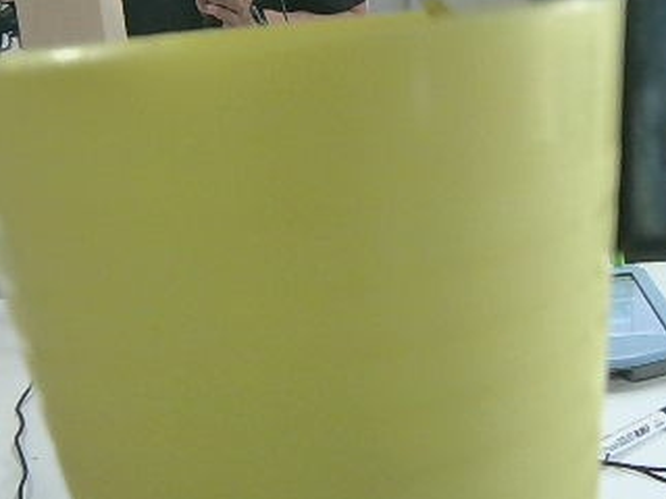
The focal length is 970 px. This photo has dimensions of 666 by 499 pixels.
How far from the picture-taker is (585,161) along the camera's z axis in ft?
0.362

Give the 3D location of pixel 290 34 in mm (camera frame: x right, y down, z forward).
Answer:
(-4, -22, 98)

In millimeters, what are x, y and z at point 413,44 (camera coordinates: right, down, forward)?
(8, -21, 96)

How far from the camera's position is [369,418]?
4.47 inches

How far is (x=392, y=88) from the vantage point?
0.099 meters

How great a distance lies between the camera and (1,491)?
84.9 centimetres

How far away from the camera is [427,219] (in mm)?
105

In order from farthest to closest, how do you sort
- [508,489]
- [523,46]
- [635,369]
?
[635,369], [508,489], [523,46]

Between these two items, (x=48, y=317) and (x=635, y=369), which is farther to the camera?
(x=635, y=369)

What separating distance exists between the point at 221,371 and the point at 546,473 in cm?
4.5

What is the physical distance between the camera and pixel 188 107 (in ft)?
0.335

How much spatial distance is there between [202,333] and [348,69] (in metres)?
0.034

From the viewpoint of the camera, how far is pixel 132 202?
10.6cm

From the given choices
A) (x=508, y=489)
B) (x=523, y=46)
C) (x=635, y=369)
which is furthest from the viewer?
(x=635, y=369)

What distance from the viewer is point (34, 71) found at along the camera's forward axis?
103mm

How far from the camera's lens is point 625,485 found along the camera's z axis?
757 mm

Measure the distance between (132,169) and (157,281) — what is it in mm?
13

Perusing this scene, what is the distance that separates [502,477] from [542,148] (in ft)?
0.138

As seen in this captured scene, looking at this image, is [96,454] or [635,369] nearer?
[96,454]

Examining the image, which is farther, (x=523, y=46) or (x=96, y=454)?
(x=96, y=454)

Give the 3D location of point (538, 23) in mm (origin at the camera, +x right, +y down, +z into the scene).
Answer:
(22, -24, 100)
